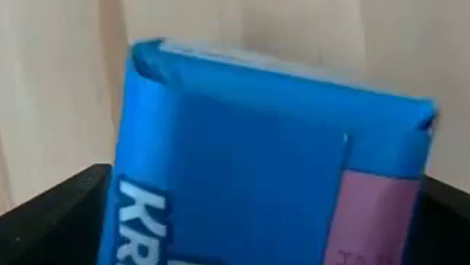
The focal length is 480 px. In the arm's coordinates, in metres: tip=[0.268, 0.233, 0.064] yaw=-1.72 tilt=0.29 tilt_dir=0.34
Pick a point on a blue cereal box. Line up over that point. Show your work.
Blue cereal box: pixel (272, 155)
Going straight down, the gripper lands at: (255, 188)
Gap right in the image ≈ 0.004 m
Gap up in the image ≈ 0.018 m
Image right, in the arm's axes = (cos(yaw), sin(yaw)) = (cos(-1.72), sin(-1.72)) = (-0.149, -0.989)
Image up, in the arm's axes = (-sin(yaw), cos(yaw)) = (0.989, -0.149)
Move = gap right × image right + gap up × image up = 0.004 × (-0.149, -0.989) + 0.018 × (0.989, -0.149) = (0.017, -0.007) m
New position = tip + move = (0.268, 0.233) + (0.017, -0.007) = (0.285, 0.226) m
Length of the move = √(0.017² + (-0.007)²) = 0.018 m
Lined up before moving (within 0.02 m)? 0.018 < 0.02, so yes
